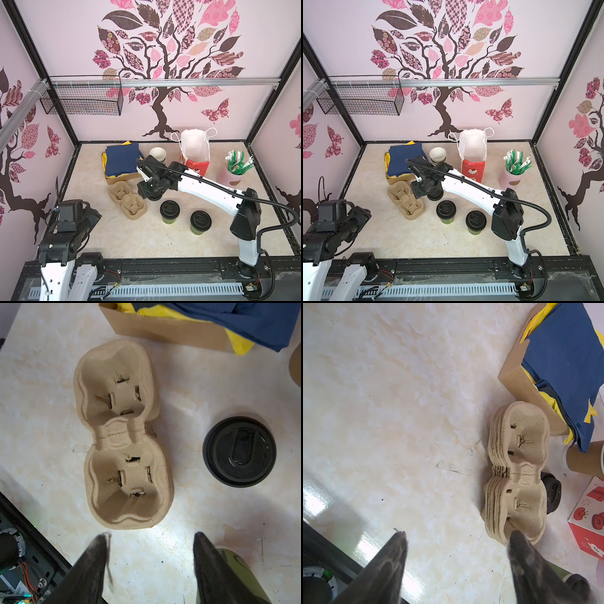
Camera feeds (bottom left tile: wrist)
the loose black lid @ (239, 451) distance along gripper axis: 0.13 metres.
